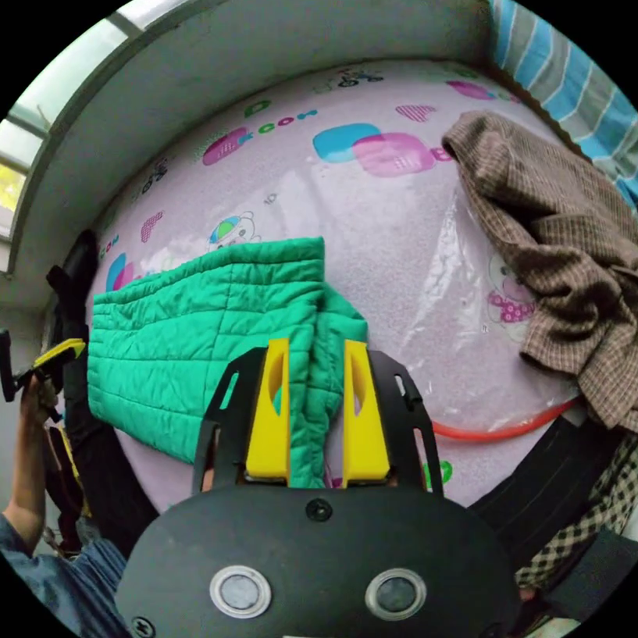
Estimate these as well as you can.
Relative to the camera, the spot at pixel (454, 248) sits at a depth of 8.4 in.
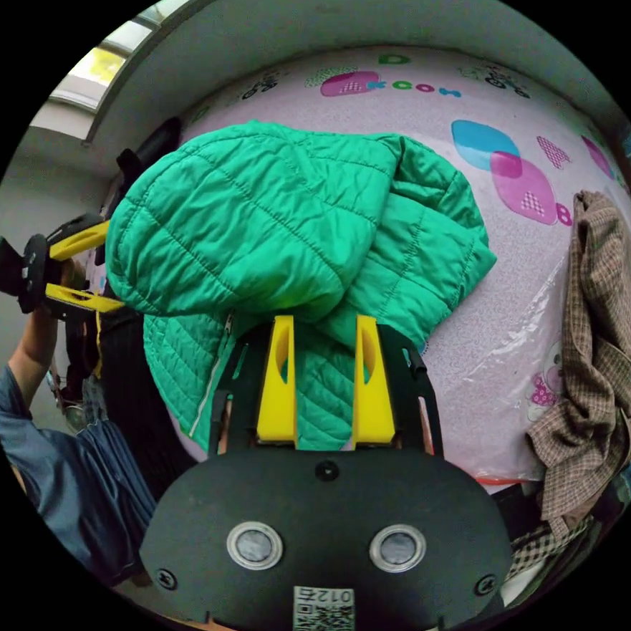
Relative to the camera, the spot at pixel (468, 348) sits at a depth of 6.7 in.
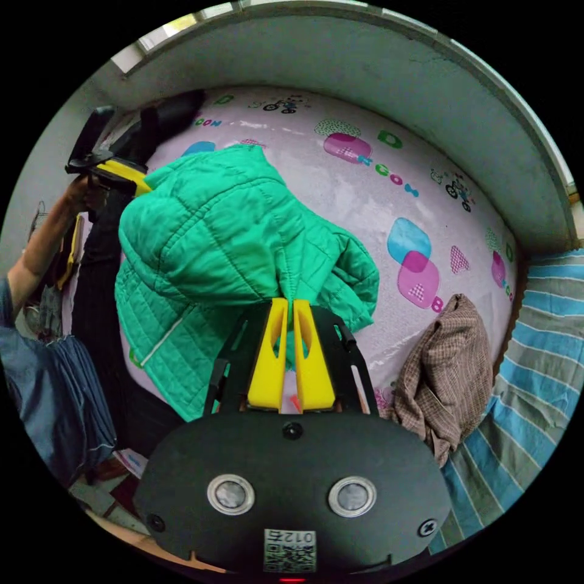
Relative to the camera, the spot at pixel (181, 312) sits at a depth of 11.5 in.
